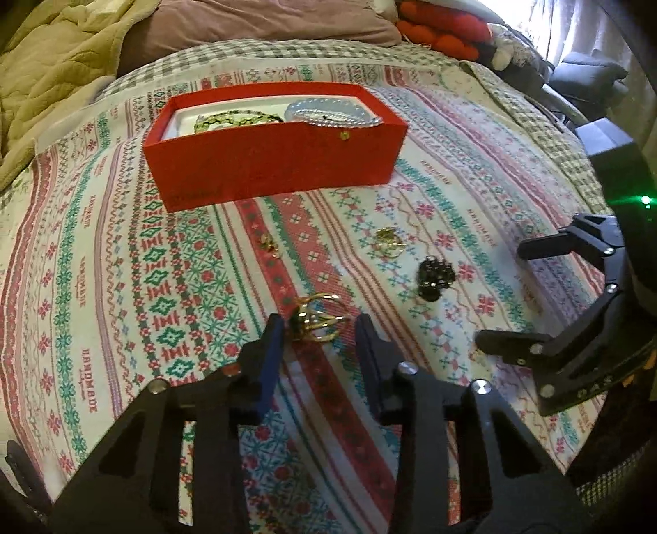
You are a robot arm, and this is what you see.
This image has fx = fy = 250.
Q: Which is closer to where the photo was taken from, the spot at pixel (531, 311) or the spot at pixel (429, 128)? Answer in a sentence.
A: Out of the spot at pixel (531, 311) and the spot at pixel (429, 128), closest to the camera is the spot at pixel (531, 311).
Q: Could you estimate how far the spot at pixel (206, 233) is from the camera? Give it in millimeters. Answer in a sentence.
A: The spot at pixel (206, 233) lies at roughly 146 mm from the camera.
Q: For this image, determine the depth of the spot at pixel (356, 270). Give it in millimeters. Answer in a sentence.
A: The spot at pixel (356, 270) is at a depth of 147 mm.
Q: Calculate the distance from the spot at pixel (399, 368) to the spot at pixel (356, 270). Give it in millimeters. Answer in a sentence.
A: From the spot at pixel (399, 368) to the spot at pixel (356, 270) it is 78 mm.
Q: is the spot at pixel (360, 69) behind the spot at pixel (399, 368) depth-wise
A: Yep
